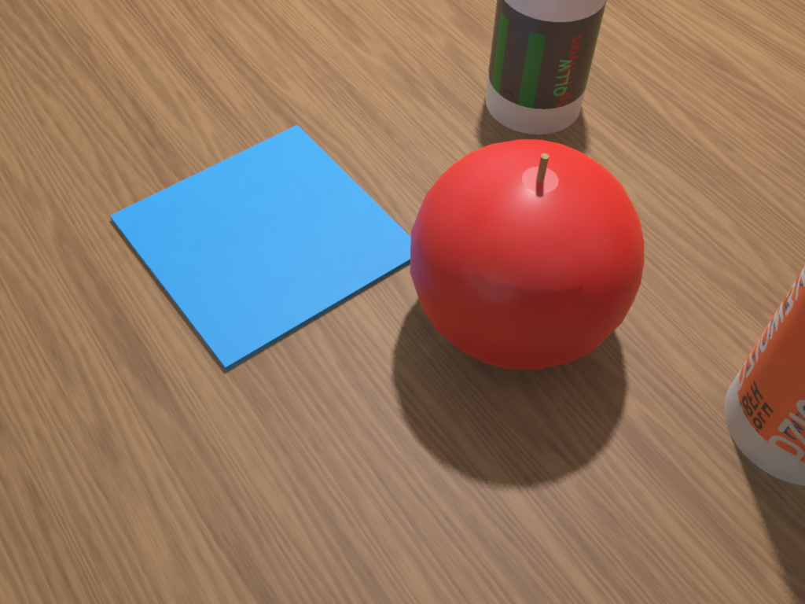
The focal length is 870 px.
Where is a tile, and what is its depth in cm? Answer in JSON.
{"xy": [263, 243], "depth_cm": 35.3}
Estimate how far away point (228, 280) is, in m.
0.341
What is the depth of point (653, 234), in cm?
36.3
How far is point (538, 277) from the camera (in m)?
0.267
